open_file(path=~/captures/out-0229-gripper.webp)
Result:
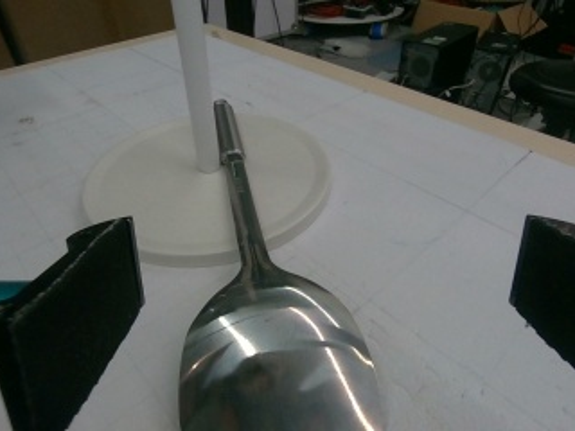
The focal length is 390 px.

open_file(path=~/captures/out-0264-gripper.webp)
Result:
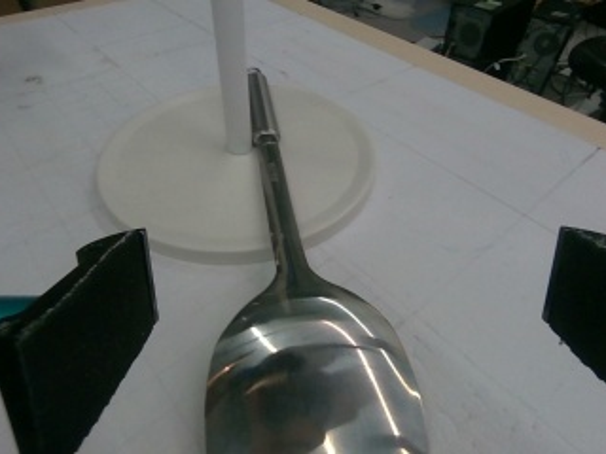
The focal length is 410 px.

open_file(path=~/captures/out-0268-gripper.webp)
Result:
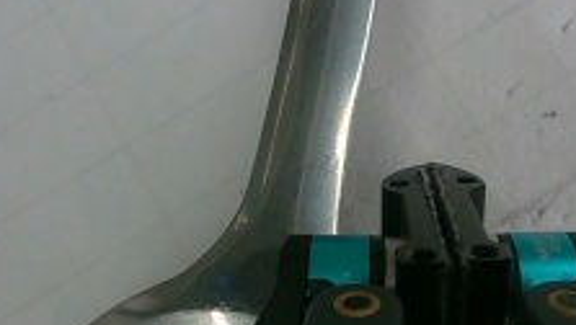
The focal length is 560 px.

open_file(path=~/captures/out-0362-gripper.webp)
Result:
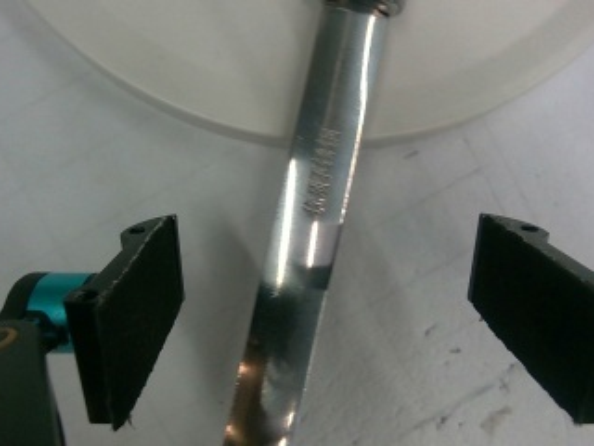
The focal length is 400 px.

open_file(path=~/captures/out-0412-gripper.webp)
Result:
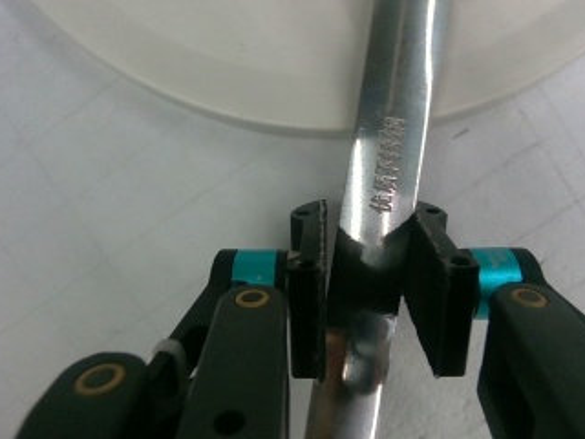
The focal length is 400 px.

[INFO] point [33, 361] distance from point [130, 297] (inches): 1.4
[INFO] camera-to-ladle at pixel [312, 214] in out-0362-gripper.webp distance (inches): 4.0
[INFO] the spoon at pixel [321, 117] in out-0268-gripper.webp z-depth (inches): 5.1
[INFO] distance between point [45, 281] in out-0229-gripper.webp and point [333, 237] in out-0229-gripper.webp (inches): 9.2
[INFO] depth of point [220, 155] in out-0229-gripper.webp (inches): 13.2
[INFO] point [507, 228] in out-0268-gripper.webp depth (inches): 4.6
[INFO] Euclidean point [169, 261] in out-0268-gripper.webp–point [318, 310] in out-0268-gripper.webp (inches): 2.8
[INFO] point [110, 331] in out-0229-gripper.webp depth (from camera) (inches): 3.1
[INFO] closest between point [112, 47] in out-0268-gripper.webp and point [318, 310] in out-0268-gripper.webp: point [318, 310] in out-0268-gripper.webp
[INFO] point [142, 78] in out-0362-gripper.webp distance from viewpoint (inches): 4.0
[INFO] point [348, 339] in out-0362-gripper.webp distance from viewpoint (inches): 4.7
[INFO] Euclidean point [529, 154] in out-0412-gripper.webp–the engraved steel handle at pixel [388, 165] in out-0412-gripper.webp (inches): 1.9
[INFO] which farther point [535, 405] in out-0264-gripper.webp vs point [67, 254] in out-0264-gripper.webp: point [67, 254] in out-0264-gripper.webp
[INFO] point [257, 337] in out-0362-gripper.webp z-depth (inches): 4.0
